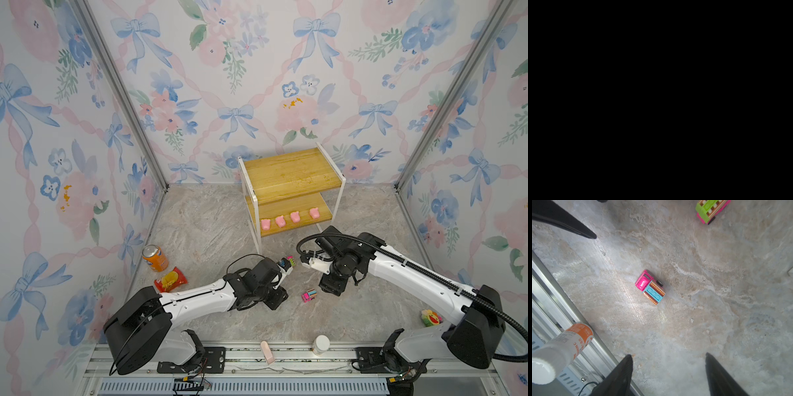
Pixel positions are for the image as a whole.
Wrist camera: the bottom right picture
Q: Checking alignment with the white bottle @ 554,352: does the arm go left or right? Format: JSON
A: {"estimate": "left"}
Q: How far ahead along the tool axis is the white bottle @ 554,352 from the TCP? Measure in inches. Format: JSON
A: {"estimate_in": 1.6}
